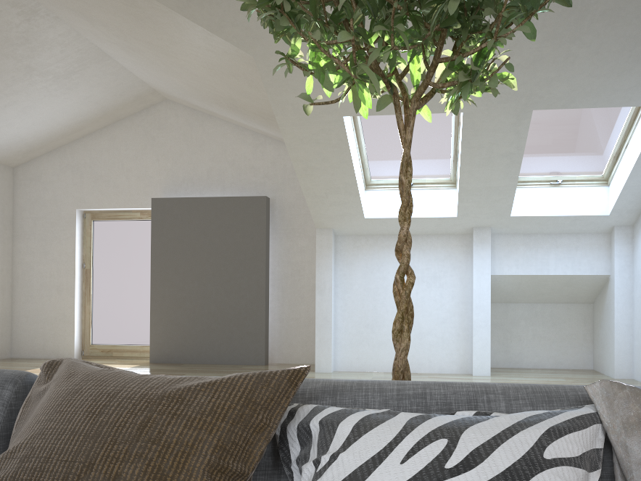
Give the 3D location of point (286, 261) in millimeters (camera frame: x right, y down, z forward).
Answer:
(-459, 291, 8835)

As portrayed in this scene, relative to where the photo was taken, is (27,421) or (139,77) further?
(139,77)

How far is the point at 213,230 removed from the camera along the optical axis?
344 inches

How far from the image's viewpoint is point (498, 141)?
595 cm

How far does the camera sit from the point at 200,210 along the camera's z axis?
879 centimetres

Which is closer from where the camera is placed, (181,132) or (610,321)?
(610,321)

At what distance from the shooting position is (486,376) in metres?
7.15

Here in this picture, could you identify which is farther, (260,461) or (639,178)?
(639,178)

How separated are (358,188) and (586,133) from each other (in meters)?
2.34

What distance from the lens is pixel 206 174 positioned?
916 cm

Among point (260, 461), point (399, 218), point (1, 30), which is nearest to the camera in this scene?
point (260, 461)

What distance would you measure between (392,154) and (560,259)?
7.68 feet

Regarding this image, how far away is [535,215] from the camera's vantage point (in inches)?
279

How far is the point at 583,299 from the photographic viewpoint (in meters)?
7.94

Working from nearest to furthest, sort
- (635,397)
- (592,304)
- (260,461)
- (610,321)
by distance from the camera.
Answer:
(635,397) → (260,461) → (610,321) → (592,304)

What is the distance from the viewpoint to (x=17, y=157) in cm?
942

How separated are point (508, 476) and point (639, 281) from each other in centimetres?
680

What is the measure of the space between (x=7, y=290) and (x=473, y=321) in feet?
21.7

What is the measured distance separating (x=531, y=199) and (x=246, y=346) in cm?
405

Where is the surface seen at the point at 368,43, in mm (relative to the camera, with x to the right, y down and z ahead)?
(113, -458, 1540)

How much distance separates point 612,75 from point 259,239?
4860mm

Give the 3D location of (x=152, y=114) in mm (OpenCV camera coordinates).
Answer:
(-2367, -1760, 9392)

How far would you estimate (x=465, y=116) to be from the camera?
18.6ft
